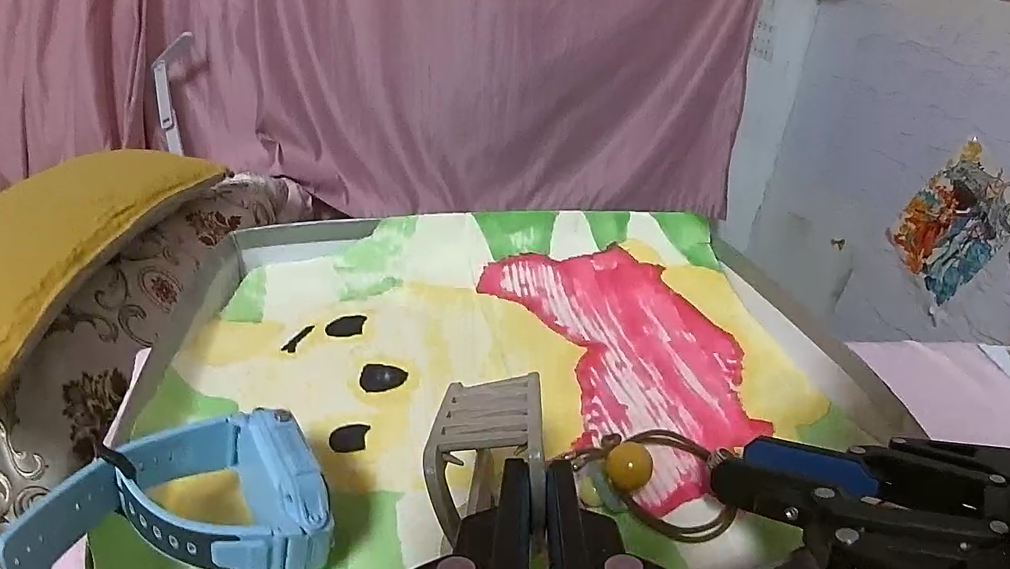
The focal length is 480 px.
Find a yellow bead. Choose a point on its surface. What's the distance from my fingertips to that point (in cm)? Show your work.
Where the fingertips would meet: at (534, 477), depth ~ 13.1 cm
Yellow bead: at (627, 465), depth ~ 16.7 cm
Ahead = object depth - fingertip depth = 16.7 - 13.1 = 3.6 cm
Right of the fingertips ~ 3.3 cm
Down from the fingertips ~ 0.6 cm
Distance = sqrt(ahead**2 + right**2 + down**2) = sqrt(3.6**2 + 3.3**2 + 0.6**2) = 4.9 cm
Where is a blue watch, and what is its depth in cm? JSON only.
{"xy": [288, 536], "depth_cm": 11.1}
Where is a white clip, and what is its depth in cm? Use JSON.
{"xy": [184, 41], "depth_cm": 75.9}
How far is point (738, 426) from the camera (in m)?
0.222
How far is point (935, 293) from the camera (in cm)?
80.1
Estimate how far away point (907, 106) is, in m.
0.790
